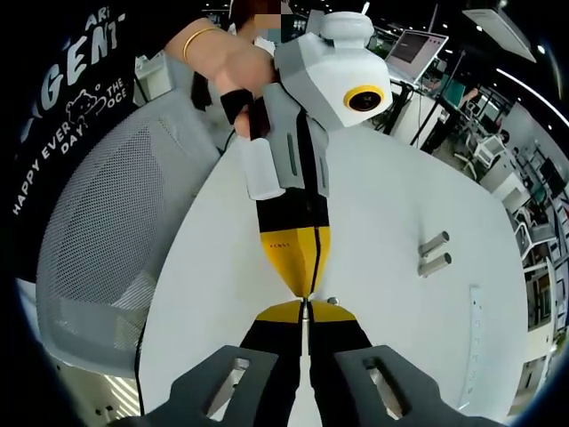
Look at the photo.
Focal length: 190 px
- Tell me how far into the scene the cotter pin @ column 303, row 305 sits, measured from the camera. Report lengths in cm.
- 10.7 centimetres
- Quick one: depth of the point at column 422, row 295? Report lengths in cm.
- 23.9 centimetres
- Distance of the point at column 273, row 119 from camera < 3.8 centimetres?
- No
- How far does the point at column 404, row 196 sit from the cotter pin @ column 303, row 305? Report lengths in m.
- 0.347 metres
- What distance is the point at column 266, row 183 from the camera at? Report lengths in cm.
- 8.8 centimetres
